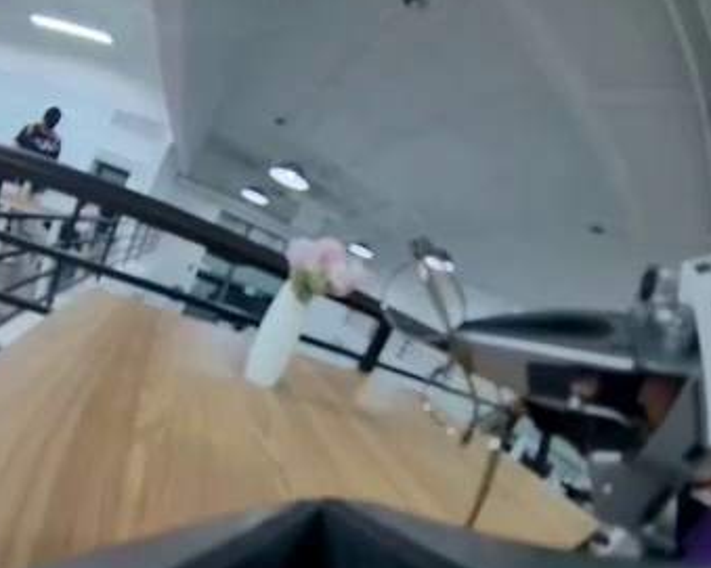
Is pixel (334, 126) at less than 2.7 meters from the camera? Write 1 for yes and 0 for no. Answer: 0
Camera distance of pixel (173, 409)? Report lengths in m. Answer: Approx. 0.331 meters.
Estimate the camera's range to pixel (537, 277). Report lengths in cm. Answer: Approx. 621.8 centimeters.
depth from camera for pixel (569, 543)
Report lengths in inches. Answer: Approx. 16.3 inches.
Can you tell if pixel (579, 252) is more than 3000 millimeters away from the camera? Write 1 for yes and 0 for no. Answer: 1
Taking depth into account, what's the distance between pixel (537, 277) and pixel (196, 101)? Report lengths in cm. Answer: Approx. 652.4 centimeters.
